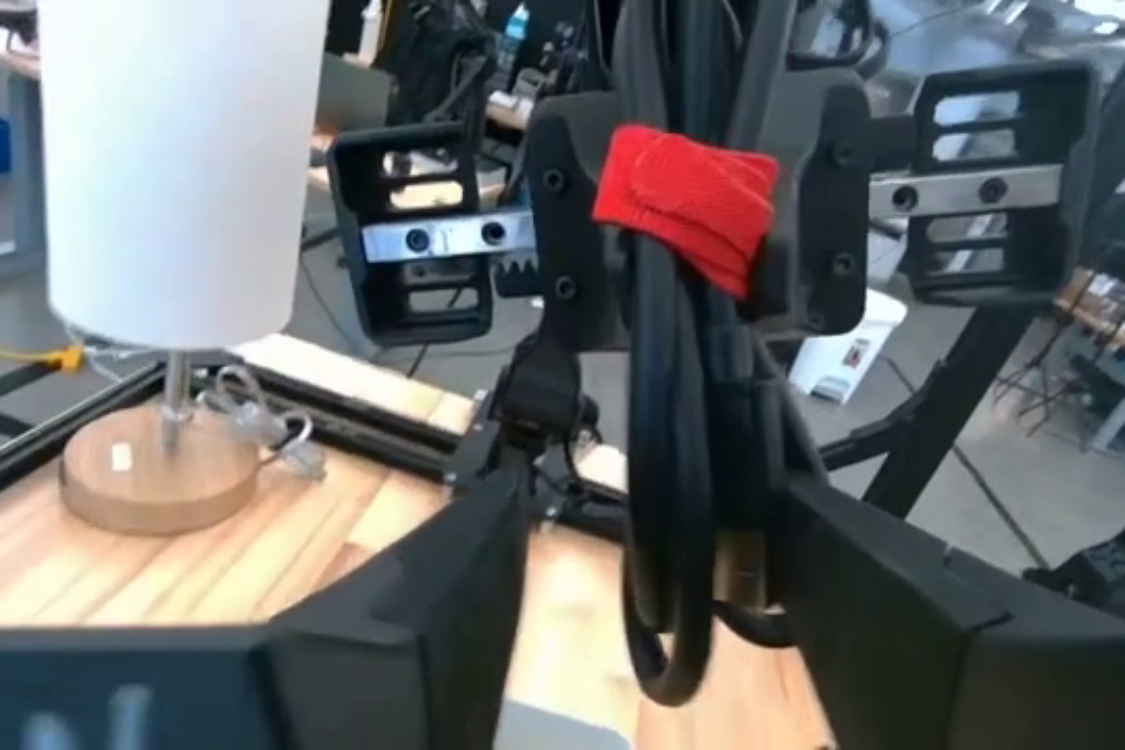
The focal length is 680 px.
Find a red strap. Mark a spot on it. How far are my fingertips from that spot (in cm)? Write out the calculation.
Where the fingertips would meet: pixel (653, 499), depth ≈ 11.0 cm
Red strap: pixel (684, 190), depth ≈ 9.3 cm
Forward = object depth − fingertip depth = 9.3 − 11.0 = -1.7 cm
Right of the fingertips ≈ 0.3 cm
Down from the fingertips ≈ -4.5 cm
Total distance = √(forward² + right² + down²) = √((-1.7)² + 0.3² + (-4.5)²) = 4.8 cm
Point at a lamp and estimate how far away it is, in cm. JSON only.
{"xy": [180, 80], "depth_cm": 38.7}
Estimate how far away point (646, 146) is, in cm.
9.4
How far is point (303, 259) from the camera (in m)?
3.015
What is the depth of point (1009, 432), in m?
4.410
